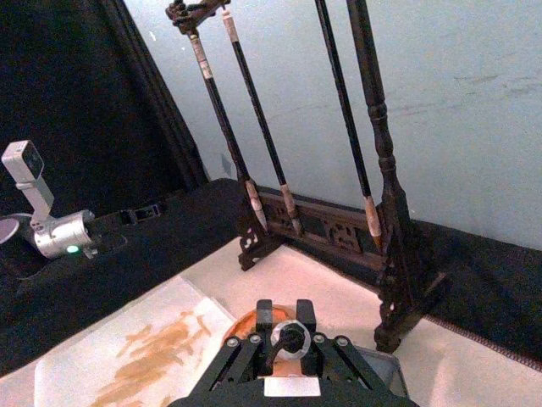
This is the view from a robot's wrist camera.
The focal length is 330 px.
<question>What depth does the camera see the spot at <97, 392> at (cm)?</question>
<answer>37.2cm</answer>
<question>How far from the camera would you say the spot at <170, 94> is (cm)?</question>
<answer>106.4cm</answer>
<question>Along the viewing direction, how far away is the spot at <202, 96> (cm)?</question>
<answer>87.9cm</answer>
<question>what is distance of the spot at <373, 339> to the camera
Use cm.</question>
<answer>31.3cm</answer>
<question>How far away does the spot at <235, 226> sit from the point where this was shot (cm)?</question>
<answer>66.3cm</answer>
